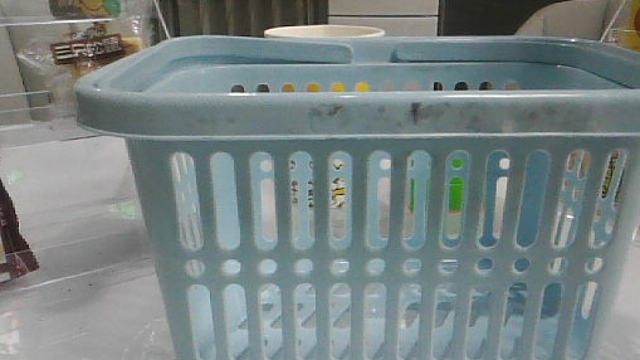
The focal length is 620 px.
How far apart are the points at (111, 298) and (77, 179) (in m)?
0.33
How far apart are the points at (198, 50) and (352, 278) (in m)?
0.24
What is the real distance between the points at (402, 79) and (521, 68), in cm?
9.0
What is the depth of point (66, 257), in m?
0.54
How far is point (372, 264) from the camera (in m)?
0.33
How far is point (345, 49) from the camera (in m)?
0.47
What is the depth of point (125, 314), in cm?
45.9
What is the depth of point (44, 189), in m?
0.72
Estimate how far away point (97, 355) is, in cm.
41.1
